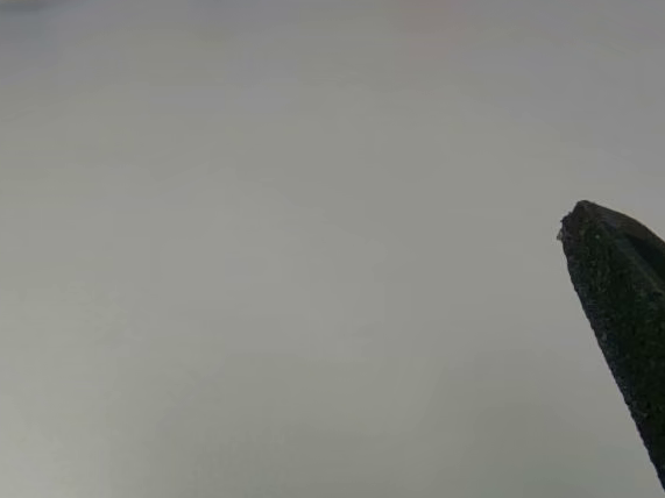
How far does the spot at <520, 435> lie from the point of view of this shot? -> 9.9 in.
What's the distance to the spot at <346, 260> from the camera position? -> 12.1 in.
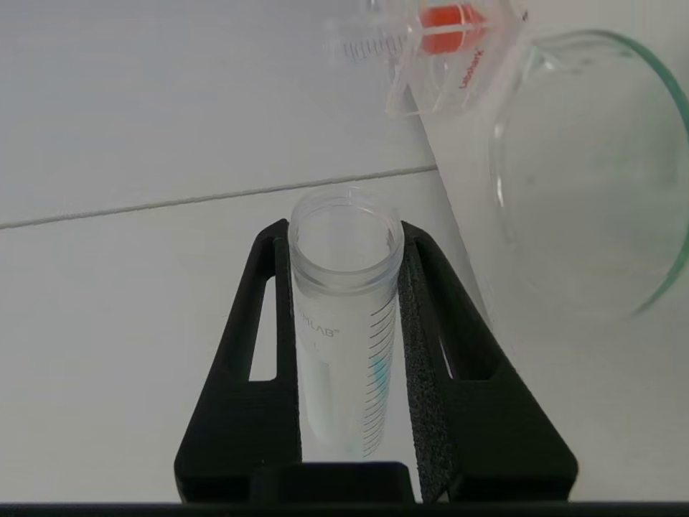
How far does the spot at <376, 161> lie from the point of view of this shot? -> 18.7 in.
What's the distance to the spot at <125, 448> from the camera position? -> 13.6 in.
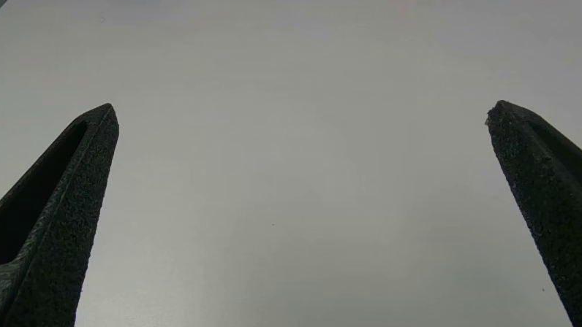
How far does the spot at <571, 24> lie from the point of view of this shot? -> 15.5 in.
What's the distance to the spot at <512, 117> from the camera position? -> 4.5 in.
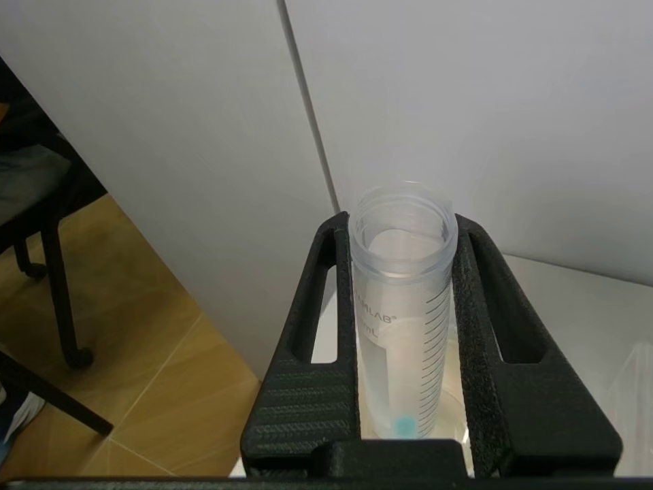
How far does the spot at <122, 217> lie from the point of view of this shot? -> 69.3 in.
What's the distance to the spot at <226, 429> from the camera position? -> 43.3 in.
